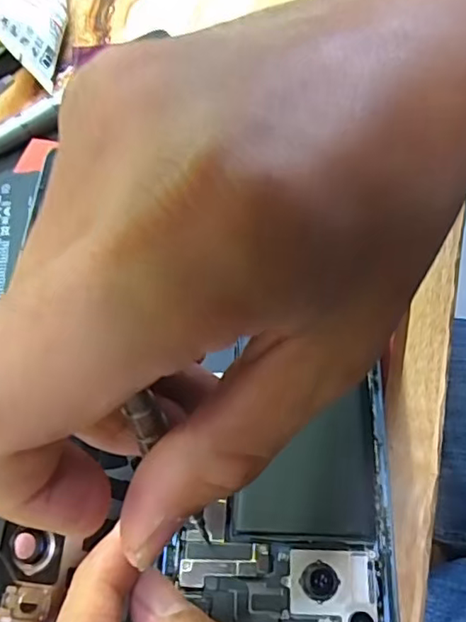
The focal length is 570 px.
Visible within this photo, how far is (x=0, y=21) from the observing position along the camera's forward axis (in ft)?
1.024

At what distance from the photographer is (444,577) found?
37.9 centimetres

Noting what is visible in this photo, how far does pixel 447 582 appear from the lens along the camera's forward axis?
37.4cm

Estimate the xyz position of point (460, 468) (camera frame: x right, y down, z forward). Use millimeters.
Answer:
(169, 118, 408)

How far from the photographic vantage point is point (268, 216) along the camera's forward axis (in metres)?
0.075

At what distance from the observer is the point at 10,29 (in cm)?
31.6

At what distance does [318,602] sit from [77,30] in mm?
348

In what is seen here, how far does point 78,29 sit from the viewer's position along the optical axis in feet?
1.212

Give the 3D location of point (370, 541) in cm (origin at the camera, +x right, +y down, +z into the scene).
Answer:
(4.7, 8.0, 18.8)

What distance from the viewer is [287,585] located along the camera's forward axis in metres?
0.180

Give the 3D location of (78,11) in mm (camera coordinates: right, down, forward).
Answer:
(-95, -184, 378)

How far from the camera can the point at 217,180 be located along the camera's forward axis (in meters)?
0.072

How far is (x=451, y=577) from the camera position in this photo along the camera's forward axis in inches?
14.88
